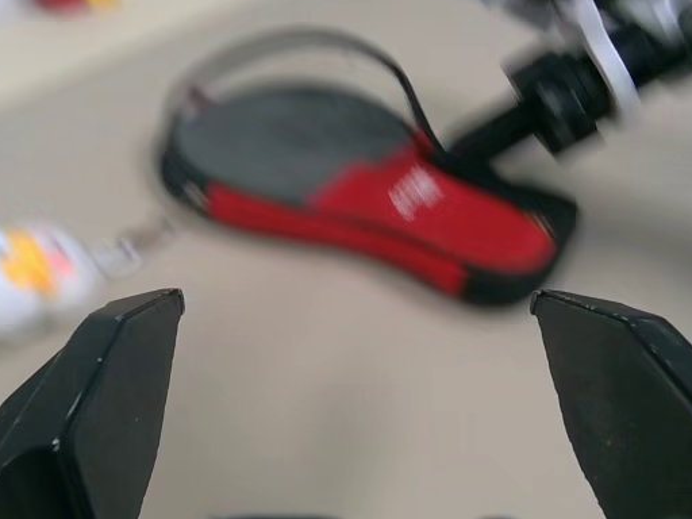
- pixel (x=495, y=273) range from camera: 26.5 cm.
- pixel (x=637, y=81) range from camera: 27.6 cm.
- pixel (x=281, y=230) range from camera: 29.0 cm.
- pixel (x=510, y=198) range from camera: 31.6 cm.
- pixel (x=146, y=235) range from camera: 28.8 cm.
- pixel (x=100, y=418) range from camera: 6.4 cm.
- depth of pixel (x=457, y=164): 32.8 cm.
- dist pixel (x=637, y=81) to pixel (x=146, y=235): 26.8 cm.
